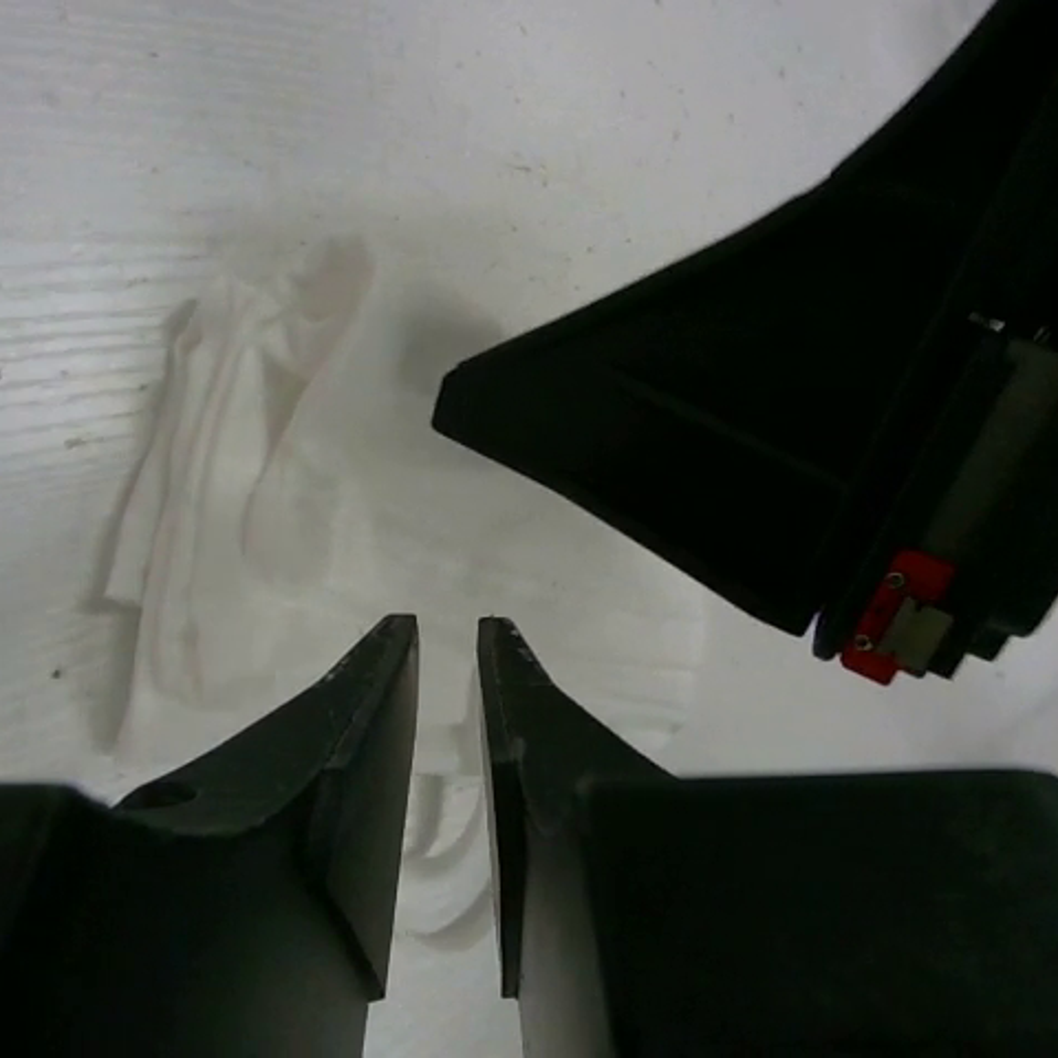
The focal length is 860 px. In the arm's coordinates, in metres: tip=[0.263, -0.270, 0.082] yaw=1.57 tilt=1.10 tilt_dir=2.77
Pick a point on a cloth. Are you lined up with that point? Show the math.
Cloth: at (303, 508)
Spot straight below the gripper: (276, 635)
Error right in the picture ≈ 0.006 m
Error up in the picture ≈ 0.032 m
Picture right, in the arm's axes = (cos(yaw), sin(yaw)) = (cos(1.57), sin(1.57)) = (0.001, 1.000)
Picture up, in the arm's axes = (-sin(yaw), cos(yaw)) = (-1.000, 0.001)
Move = error right × picture right + error up × picture up = 0.006 × (0.001, 1.000) + 0.032 × (-1.000, 0.001) = (-0.032, 0.006) m
Target = tip + move = (0.263, -0.270) + (-0.032, 0.006) = (0.231, -0.264) m
Length of the move = √((-0.032)² + 0.006²) = 0.033 m
Lined up (within 0.02 m)? 0.033 ≥ 0.02, so no
